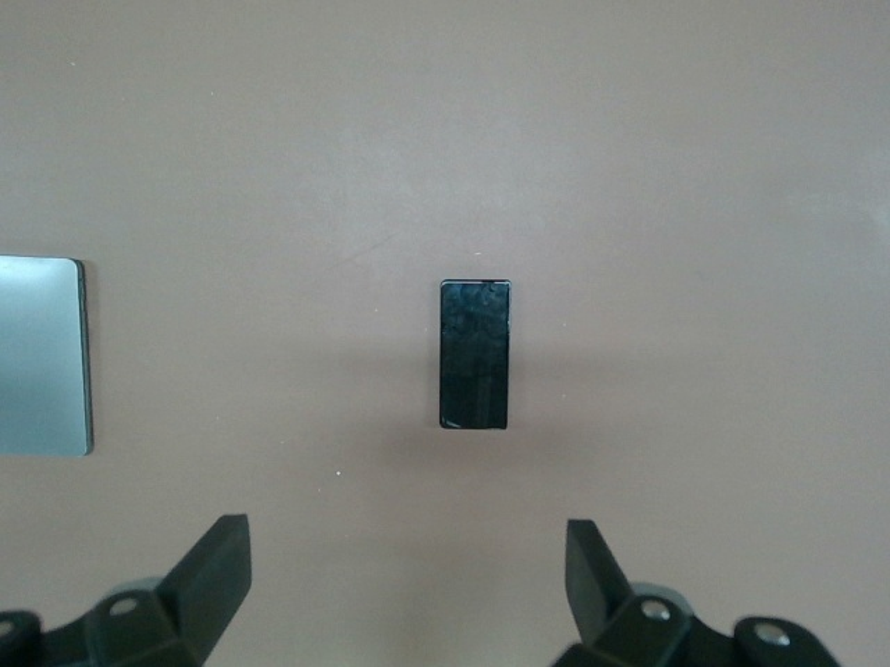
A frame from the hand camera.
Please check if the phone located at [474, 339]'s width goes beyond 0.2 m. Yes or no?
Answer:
no
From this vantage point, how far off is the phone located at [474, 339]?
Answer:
55.6 cm
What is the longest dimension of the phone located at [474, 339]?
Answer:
15.6 cm
